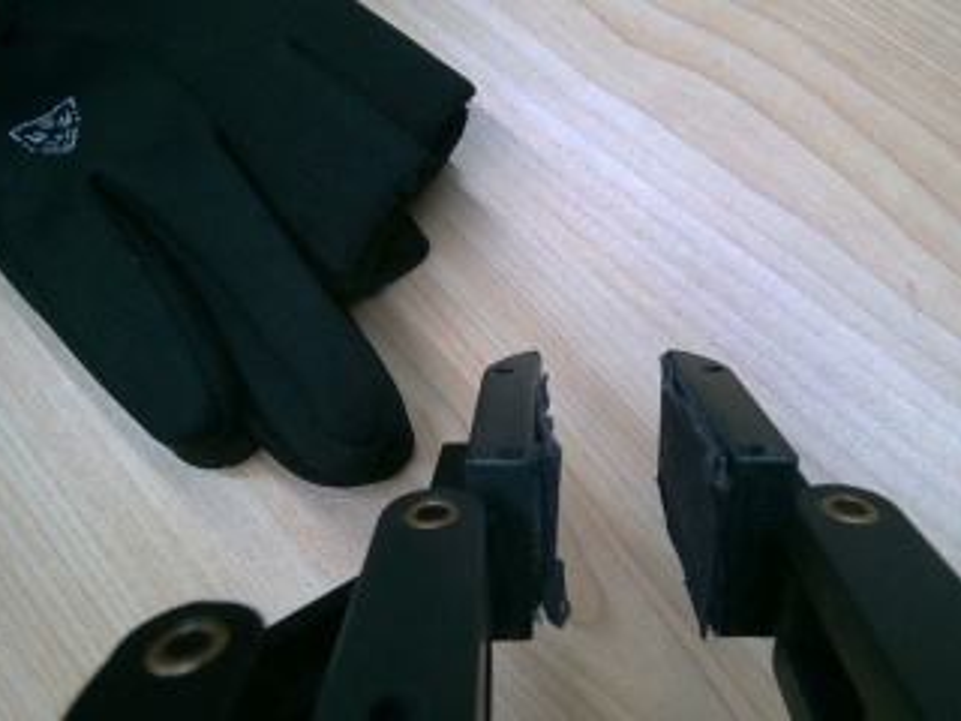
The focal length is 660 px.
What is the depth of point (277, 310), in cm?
13.6
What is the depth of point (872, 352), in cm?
14.7
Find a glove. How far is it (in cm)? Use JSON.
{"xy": [121, 202], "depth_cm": 14.8}
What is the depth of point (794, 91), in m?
0.17
